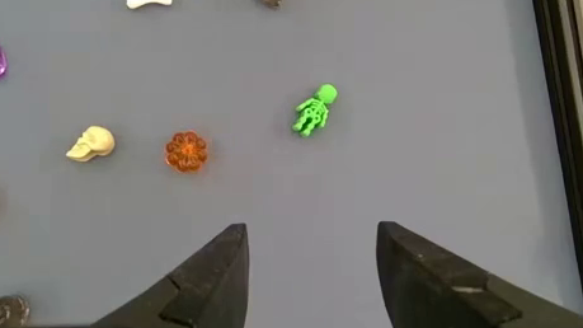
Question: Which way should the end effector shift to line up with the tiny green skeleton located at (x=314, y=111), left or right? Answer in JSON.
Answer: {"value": "right"}

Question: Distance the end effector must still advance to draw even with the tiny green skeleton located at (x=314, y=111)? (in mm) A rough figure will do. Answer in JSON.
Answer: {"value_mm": 150}

